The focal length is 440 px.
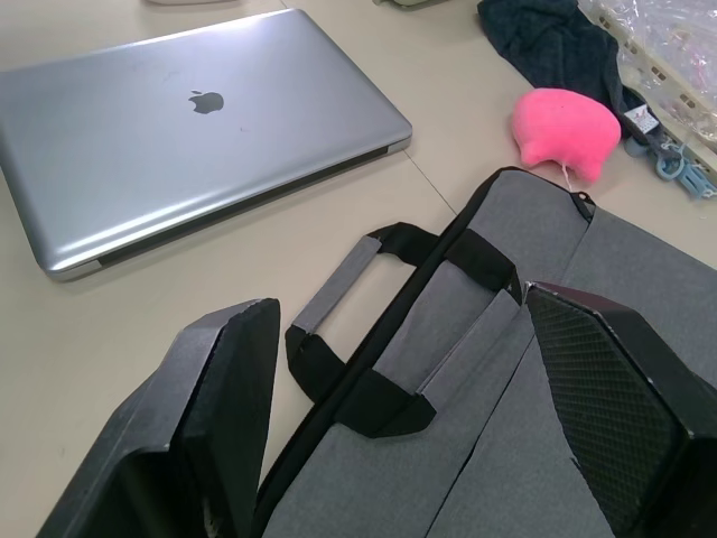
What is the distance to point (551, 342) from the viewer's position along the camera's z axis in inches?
3.70

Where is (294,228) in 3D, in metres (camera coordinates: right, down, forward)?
(-0.050, -0.030, 0.348)

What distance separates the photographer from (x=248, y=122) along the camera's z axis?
0.373 m

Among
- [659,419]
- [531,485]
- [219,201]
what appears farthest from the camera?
[219,201]

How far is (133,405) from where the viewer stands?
0.208 ft

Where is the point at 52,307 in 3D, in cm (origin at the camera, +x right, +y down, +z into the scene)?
(-20.0, 2.7, 28.6)

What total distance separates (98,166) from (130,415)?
12.95 inches

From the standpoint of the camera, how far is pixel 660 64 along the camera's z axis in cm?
46.6

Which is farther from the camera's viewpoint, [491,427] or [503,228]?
[503,228]

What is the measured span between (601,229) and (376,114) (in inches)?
8.43

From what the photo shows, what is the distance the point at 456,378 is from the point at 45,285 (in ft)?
0.908

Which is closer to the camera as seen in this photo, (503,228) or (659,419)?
(659,419)

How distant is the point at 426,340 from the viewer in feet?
0.928

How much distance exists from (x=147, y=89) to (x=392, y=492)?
1.218ft

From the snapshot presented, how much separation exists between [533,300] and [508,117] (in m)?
0.410

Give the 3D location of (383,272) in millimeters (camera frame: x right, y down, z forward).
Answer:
(20, 5, 339)

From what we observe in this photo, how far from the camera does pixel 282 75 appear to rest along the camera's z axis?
41.5 centimetres

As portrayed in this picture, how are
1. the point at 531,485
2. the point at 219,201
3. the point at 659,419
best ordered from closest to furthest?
the point at 659,419
the point at 531,485
the point at 219,201

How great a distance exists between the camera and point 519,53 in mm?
506

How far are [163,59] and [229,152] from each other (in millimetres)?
135

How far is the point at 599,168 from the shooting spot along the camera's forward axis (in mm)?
406

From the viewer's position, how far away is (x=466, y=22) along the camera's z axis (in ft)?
1.782
